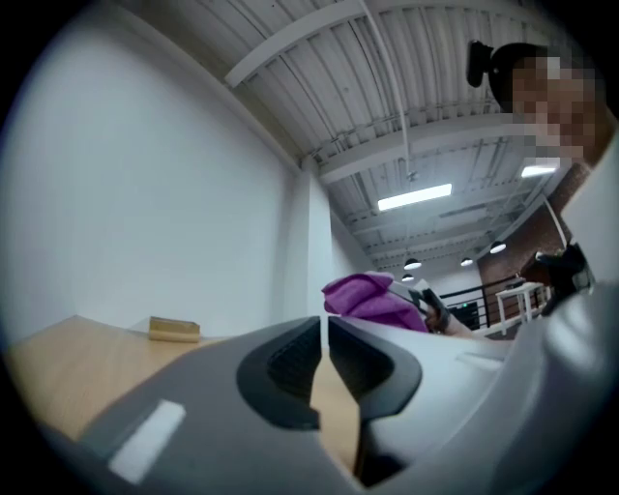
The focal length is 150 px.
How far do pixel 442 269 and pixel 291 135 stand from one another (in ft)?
17.56

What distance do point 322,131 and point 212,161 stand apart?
1380 mm

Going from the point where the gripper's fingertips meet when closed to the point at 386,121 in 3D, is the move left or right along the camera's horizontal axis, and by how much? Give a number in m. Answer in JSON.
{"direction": "right", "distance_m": 0.830}

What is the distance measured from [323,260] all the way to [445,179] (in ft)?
9.16

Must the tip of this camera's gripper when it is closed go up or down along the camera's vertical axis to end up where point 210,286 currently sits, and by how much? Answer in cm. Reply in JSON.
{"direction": "down", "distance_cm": 19.0}

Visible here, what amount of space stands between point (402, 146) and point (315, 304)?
1.99 meters

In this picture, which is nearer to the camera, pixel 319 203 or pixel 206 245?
pixel 206 245

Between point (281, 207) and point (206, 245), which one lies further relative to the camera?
point (281, 207)

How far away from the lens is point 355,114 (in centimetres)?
135.0

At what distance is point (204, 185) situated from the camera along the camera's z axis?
780 mm

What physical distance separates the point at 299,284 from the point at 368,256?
3962mm

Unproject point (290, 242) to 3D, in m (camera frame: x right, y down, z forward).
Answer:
(-0.261, -0.029, 1.404)

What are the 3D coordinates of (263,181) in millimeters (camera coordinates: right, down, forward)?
(-515, -612, 1279)

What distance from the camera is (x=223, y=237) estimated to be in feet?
2.85

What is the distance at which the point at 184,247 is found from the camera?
25.11 inches

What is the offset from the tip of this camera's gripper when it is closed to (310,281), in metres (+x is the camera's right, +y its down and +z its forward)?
(-0.062, 0.253, 1.084)

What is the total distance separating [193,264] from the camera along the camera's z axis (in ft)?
2.20

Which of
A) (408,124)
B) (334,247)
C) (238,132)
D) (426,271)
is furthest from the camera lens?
(426,271)

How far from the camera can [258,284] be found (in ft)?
3.38

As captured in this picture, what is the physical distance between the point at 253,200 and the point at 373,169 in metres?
1.93

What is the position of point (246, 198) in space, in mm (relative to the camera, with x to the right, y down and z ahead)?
(-575, -376, 1076)

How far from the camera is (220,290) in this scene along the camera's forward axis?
0.77 meters

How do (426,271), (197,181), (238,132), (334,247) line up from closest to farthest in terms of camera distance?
(197,181) → (238,132) → (334,247) → (426,271)

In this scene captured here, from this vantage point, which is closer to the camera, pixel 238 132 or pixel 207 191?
pixel 207 191

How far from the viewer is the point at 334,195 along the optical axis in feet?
8.81

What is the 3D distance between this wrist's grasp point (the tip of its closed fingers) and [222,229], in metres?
1.00

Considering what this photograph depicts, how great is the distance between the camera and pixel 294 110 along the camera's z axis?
4.299 ft
